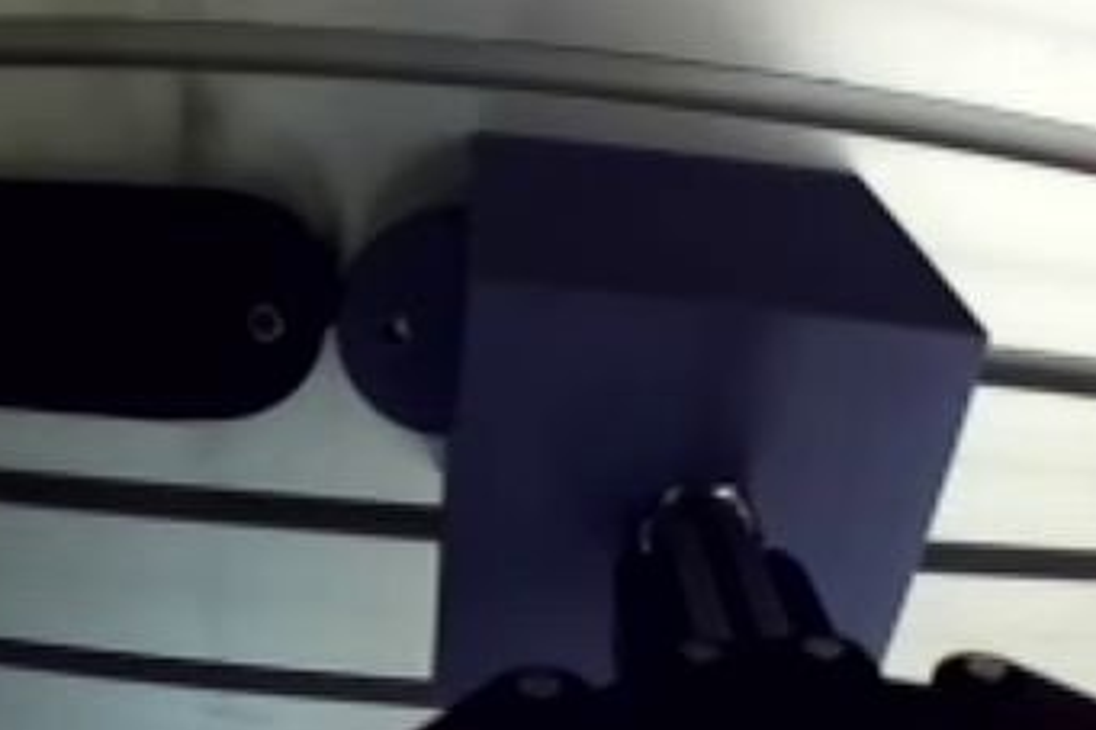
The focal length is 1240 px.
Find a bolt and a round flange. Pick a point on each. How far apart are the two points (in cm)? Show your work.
Bolt: pixel (711, 545), depth ≈ 16.5 cm
Round flange: pixel (396, 361), depth ≈ 23.4 cm
Offset in the image plane ≈ 5.6 cm
Depth offset = 23.4 − 16.5 = 6.9 cm
Distance = √(offset in the image plane² + depth offset²) = √(5.6² + 6.9²) = 8.9 cm
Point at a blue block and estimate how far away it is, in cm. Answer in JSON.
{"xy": [689, 345], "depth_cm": 16.7}
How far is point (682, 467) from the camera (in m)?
0.176
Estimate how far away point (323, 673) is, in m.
0.296
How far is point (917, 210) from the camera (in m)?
0.228
